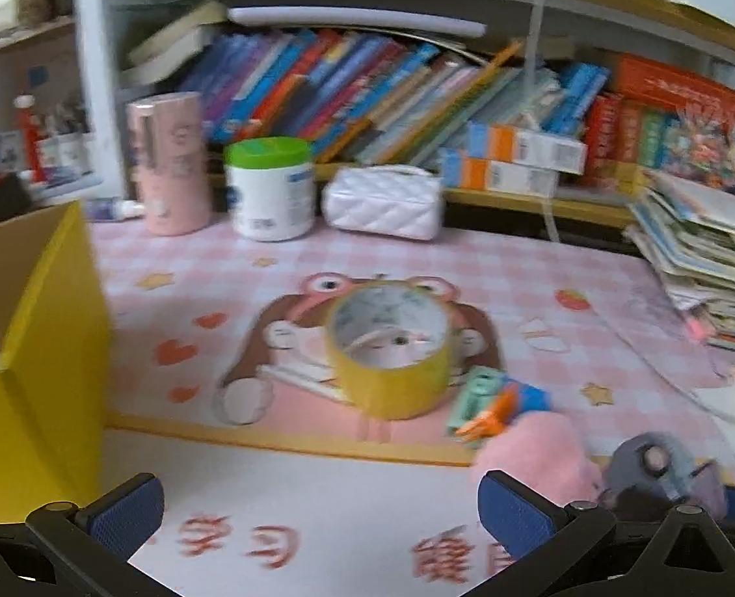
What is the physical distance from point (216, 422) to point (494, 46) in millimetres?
600

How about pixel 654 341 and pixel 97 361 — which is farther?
pixel 654 341

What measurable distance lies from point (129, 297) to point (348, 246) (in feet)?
0.779

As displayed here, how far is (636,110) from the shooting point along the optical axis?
61.9 centimetres

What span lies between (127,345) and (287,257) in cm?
19.6

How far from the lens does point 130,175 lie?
626mm

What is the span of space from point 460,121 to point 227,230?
33.2 cm

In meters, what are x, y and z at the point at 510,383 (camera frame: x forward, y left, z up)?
(0.312, -0.097, -0.055)

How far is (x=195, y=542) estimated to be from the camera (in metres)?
0.221

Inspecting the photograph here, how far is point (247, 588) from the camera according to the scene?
0.202m

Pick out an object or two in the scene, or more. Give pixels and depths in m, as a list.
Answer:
- yellow cardboard box [15, 378]: 0.157 m
- pink cup [168, 160]: 0.507 m
- pink plush [535, 456]: 0.221 m
- green-lidded white tub [268, 187]: 0.500 m
- white quilted pouch [383, 199]: 0.521 m

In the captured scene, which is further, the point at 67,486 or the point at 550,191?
the point at 550,191

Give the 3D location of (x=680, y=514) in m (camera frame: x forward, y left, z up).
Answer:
(0.082, -0.070, -0.044)

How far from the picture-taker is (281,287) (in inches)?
17.71

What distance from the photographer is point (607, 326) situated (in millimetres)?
422

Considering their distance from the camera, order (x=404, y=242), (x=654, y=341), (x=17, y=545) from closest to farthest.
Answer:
(x=17, y=545), (x=654, y=341), (x=404, y=242)

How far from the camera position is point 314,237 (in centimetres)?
54.7

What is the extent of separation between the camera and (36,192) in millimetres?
712
